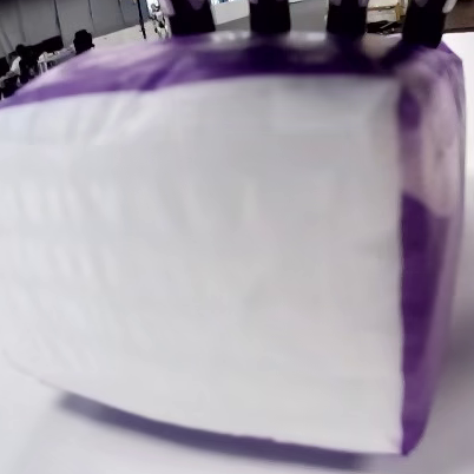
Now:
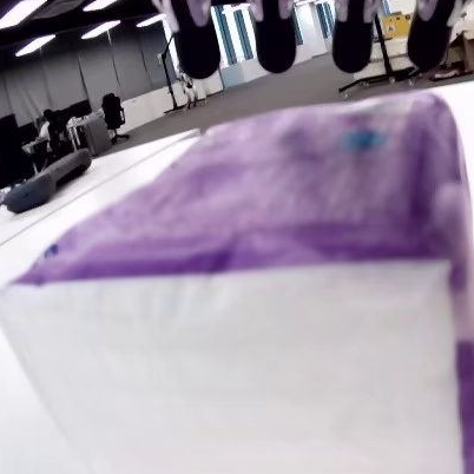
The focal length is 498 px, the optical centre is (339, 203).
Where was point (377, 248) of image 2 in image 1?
moved
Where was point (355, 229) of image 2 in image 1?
moved
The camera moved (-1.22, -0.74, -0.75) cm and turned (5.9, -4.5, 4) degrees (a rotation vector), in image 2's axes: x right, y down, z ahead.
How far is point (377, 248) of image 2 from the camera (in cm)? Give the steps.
Same point in image 1: it moved, so can't triangulate
Depth ≈ 6.0 cm
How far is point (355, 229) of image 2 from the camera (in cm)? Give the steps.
Same point in image 1: it moved, so can't triangulate
Depth ≈ 6.3 cm
